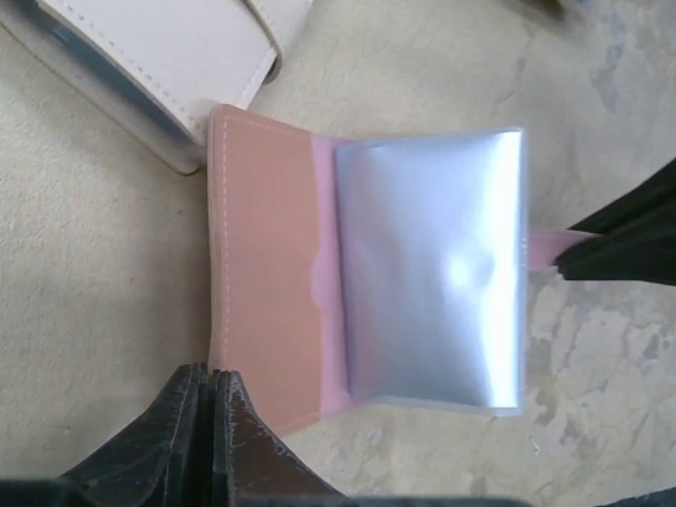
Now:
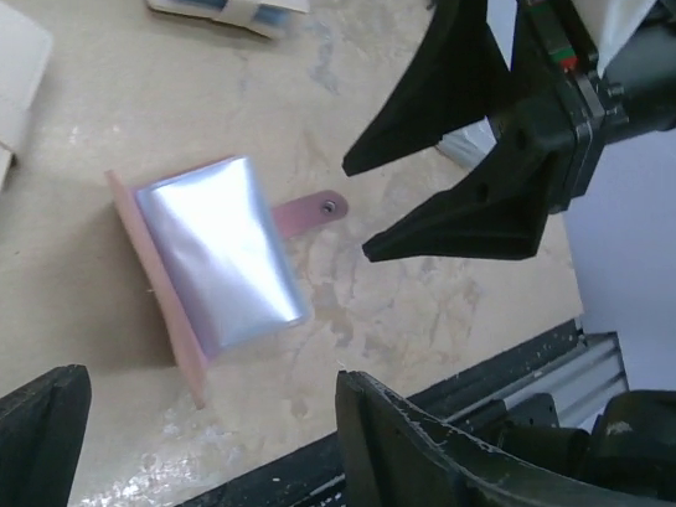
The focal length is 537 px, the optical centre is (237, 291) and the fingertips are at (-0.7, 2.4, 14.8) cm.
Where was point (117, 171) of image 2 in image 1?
[363, 126]
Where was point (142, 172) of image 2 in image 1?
[387, 134]
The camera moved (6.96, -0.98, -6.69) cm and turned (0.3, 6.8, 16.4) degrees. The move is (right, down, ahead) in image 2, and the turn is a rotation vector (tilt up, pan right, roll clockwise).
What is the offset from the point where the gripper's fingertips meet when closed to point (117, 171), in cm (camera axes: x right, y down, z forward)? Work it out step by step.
Same point in image 1: (363, 126)
Lens distortion: small
Without the rotation = (363, 126) rotated by (-0.3, -6.8, -16.4) degrees = (248, 112)
Disparity in x = 248 - 117 = 131 px
Pixels from centre = 248 - 237 = 11 px
Depth = (focal length * move right - pixels from centre * move ahead) / disparity = (537 * 6.96 - 11 * (-6.69)) / 131 = (3737.52 - (-73.59)) / 131 = 3811.11 / 131 = 29.1 cm
Right of the camera = (x - centre x) * depth / focal length = (117 - 237) * 29.1 / 537 = -6.5 cm
Down from the camera = (y - centre y) * depth / focal length = (171 - 291) * 29.1 / 537 = -6.5 cm
From the fingertips = (right, down, depth) - fingertips = (-6.5, -6.5, 29.1) - (-0.7, 2.4, 14.8) = (-5.8, -8.9, 14.3) cm
Is that point where the fingertips would close? no
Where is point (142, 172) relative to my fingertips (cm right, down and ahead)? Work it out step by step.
Same point in image 1: (387, 134)
Lens distortion: small
Without the rotation = (387, 134) rotated by (-0.3, -6.8, -16.4) degrees = (272, 114)
Disparity in x = 272 - 142 = 130 px
Pixels from centre = 272 - 237 = 35 px
Depth = (focal length * move right - pixels from centre * move ahead) / disparity = (537 * 6.96 - 35 * (-6.69)) / 130 = (3737.52 - (-234.15)) / 130 = 3971.67 / 130 = 30.6 cm
Right of the camera = (x - centre x) * depth / focal length = (142 - 237) * 30.6 / 537 = -5.4 cm
Down from the camera = (y - centre y) * depth / focal length = (172 - 291) * 30.6 / 537 = -6.8 cm
From the fingertips = (right, down, depth) - fingertips = (-5.4, -6.8, 30.6) - (-0.7, 2.4, 14.8) = (-4.7, -9.2, 15.8) cm
Is that point where the fingertips would close? no
